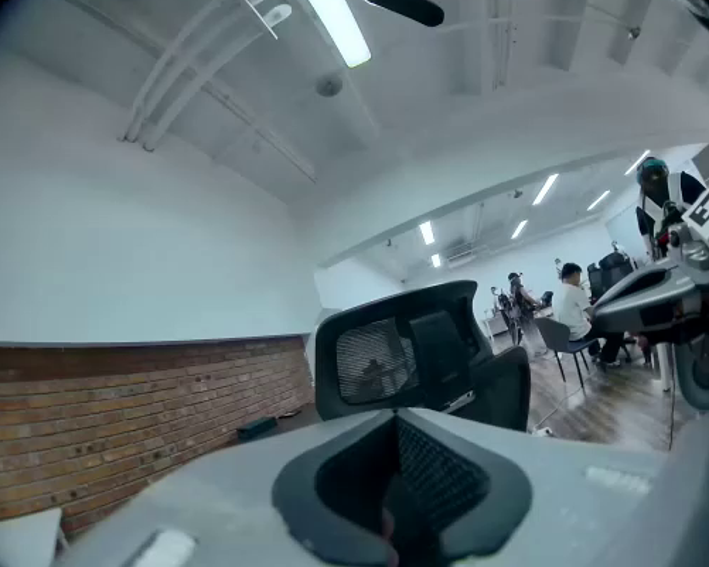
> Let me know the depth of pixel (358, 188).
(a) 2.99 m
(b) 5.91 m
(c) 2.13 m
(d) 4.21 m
(c) 2.13 m
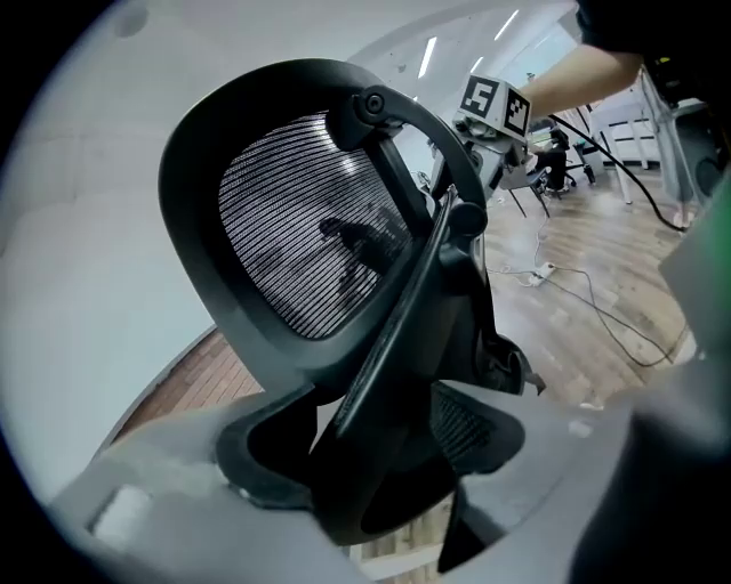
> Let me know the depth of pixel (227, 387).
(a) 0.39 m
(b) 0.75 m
(b) 0.75 m
